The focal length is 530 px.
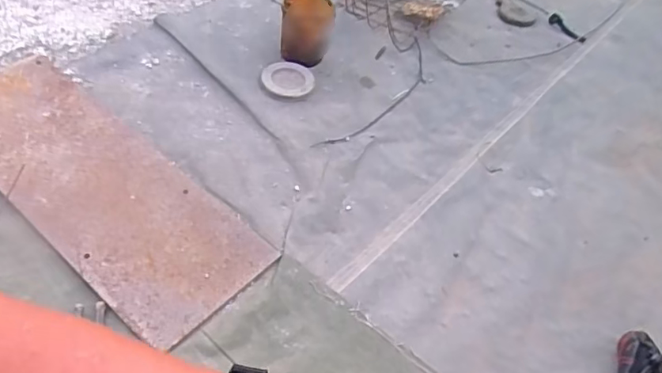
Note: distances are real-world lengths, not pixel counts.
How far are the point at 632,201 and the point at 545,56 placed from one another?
1.394 feet

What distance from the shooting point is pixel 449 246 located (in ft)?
3.079

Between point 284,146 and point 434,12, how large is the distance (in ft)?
1.816

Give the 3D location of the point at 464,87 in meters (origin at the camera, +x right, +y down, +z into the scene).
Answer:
(0.304, -0.225, 1.242)

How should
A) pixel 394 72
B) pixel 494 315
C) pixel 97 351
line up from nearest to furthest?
pixel 97 351
pixel 494 315
pixel 394 72

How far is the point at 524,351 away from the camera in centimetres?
84.6

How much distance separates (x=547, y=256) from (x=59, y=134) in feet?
3.090

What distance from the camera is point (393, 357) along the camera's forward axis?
31.85 inches

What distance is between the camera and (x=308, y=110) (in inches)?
45.15

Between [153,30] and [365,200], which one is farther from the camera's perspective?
[153,30]

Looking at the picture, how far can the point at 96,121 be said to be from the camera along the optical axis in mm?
1045

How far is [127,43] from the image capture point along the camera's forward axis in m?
1.248

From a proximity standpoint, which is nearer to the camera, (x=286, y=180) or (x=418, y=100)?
(x=286, y=180)

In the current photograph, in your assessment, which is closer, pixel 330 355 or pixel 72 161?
pixel 330 355

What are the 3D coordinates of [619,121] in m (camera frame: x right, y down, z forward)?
(0.659, -0.147, 1.261)

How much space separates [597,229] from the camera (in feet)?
3.449

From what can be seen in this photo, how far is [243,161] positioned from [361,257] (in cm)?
30.0

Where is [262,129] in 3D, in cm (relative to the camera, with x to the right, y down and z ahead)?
(-14.2, -11.6, 108.8)

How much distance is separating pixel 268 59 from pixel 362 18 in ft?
0.976

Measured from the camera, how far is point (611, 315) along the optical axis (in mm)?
904

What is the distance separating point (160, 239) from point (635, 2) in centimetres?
145.4

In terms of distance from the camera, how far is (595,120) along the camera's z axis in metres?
1.250

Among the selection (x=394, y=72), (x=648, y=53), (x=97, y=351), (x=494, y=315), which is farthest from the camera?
(x=648, y=53)
